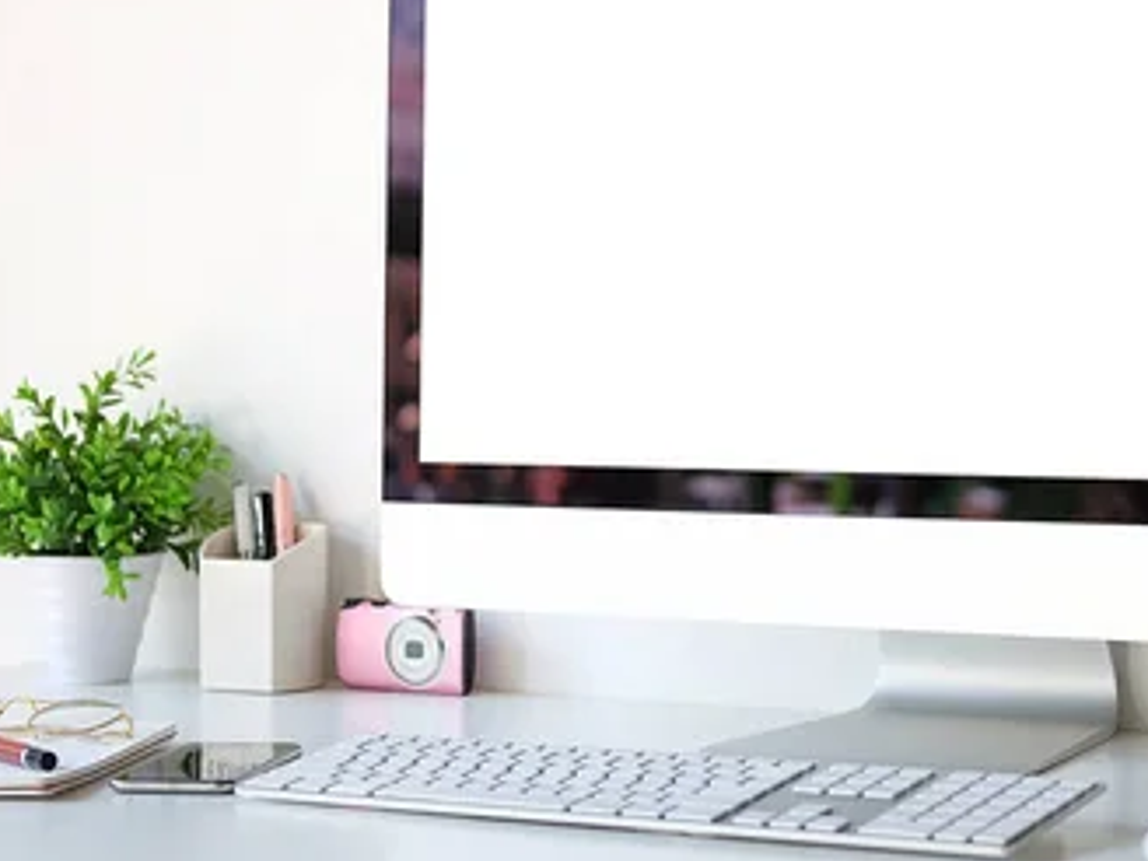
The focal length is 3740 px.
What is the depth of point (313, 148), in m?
2.29
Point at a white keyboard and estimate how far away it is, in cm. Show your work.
Pixel: (680, 792)
Edges: (239, 785), (1100, 792)
Size in the image = sqrt((1100 - 239)^2 + (792 - 785)^2) = 861 px
True size: about 39.9 cm
Depth = focal length * true size / size in the image = 3740 * 39.9 / 861 = 173.3 cm
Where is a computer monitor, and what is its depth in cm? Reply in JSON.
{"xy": [950, 232], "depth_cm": 190.4}
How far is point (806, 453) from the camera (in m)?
1.93
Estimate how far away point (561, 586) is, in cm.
197.5
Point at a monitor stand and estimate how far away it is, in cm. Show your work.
Pixel: (964, 708)
Edges: (712, 750), (1114, 687)
Size in the image = sqrt((1114 - 712)^2 + (750 - 687)^2) = 407 px
True size: about 21.8 cm
Depth = focal length * true size / size in the image = 3740 * 21.8 / 407 = 200.3 cm
